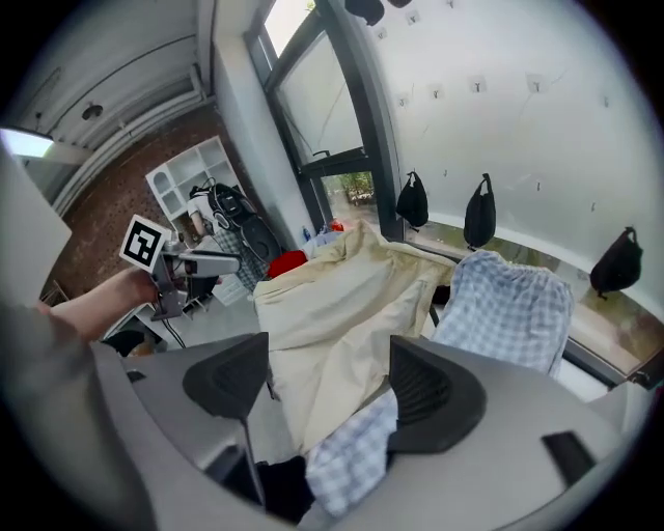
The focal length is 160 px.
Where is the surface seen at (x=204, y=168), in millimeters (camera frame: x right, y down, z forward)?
(-1518, -1136, 1458)

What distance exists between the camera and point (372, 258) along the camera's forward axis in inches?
17.57

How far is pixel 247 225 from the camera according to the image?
1.232 meters

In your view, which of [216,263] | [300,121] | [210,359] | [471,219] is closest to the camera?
[210,359]

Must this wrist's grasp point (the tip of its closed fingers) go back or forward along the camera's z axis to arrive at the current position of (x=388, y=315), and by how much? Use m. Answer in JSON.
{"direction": "forward", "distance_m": 0.154}

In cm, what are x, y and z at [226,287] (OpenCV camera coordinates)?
(-130.2, 34.0, 178.4)

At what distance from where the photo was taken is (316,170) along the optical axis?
1.093 meters

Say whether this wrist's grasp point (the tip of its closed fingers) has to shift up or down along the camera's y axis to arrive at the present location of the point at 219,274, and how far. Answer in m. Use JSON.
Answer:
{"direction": "up", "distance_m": 0.032}

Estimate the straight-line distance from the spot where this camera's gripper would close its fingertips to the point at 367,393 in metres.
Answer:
0.160

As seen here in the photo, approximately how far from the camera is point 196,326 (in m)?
1.711

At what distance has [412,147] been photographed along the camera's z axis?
54.6cm

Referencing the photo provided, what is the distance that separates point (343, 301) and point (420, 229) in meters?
0.676

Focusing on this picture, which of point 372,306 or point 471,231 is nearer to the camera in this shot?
point 372,306

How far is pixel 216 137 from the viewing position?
136.6 cm

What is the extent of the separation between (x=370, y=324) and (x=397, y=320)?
0.170 ft

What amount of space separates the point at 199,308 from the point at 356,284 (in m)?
2.759

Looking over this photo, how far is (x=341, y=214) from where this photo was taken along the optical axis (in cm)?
134.5

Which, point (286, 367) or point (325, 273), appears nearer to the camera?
point (286, 367)

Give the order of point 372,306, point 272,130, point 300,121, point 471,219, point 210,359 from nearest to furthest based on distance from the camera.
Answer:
point 210,359
point 372,306
point 471,219
point 300,121
point 272,130

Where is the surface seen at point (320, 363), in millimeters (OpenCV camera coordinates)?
(-15, 169, 233)

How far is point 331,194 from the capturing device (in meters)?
1.302

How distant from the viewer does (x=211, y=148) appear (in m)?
1.429

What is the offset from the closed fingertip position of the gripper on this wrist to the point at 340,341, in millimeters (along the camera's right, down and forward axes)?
(27, 82, 139)

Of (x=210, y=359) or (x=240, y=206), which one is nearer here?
(x=210, y=359)

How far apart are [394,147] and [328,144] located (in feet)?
1.549

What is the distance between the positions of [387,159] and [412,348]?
0.786m

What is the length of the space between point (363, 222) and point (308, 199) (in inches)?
43.88
